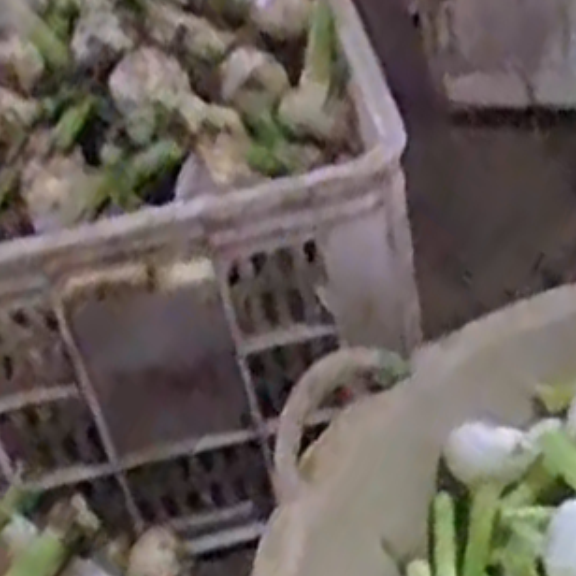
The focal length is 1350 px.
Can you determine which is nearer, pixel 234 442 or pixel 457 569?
pixel 457 569

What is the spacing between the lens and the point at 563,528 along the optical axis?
29.68 inches

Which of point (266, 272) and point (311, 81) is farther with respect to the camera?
point (311, 81)

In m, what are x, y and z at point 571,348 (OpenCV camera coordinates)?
(0.177, 0.038, 0.832)

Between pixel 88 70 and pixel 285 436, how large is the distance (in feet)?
1.021

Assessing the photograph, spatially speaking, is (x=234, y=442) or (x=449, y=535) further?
(x=234, y=442)

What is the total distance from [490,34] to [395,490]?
58.8 centimetres

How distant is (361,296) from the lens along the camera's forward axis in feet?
2.794

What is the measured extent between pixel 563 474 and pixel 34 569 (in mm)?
392

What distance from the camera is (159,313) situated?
82.7 cm

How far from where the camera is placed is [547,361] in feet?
2.744

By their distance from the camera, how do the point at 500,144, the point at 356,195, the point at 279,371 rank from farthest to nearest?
the point at 500,144
the point at 279,371
the point at 356,195

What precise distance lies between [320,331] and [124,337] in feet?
0.403

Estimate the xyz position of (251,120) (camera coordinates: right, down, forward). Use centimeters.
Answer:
(-2.4, -11.2, 92.1)

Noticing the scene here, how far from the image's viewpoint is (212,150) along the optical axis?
2.780 ft

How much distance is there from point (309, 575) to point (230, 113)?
1.092ft

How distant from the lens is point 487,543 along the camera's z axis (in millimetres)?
803

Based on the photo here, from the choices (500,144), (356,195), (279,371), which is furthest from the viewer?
(500,144)

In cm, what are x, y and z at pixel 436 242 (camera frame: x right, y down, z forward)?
(11.9, -3.7, 107.8)

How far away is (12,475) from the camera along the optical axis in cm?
86.4

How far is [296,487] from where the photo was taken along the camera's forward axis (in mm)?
765

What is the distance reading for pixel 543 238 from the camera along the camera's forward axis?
1214 millimetres

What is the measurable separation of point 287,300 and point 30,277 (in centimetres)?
15.4
